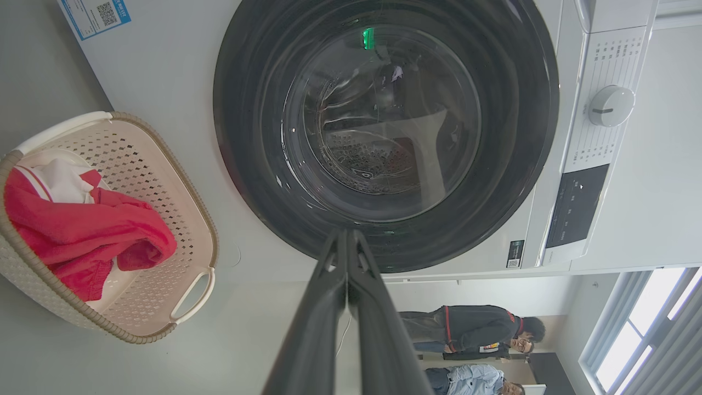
The camera sees the spot at x=302, y=241 at a depth of 42 centimeters.
